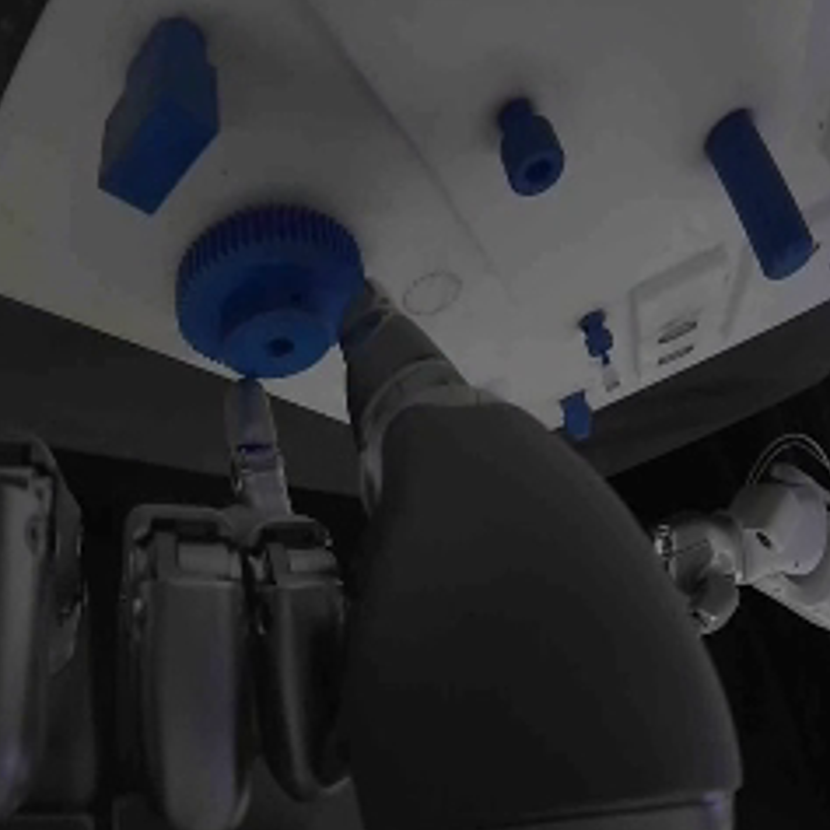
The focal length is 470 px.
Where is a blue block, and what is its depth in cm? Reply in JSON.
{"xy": [159, 106], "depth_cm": 6.3}
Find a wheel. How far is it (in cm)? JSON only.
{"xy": [271, 285], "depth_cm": 12.7}
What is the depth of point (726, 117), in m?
0.092
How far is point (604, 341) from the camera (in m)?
0.210
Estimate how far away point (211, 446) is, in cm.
26.6
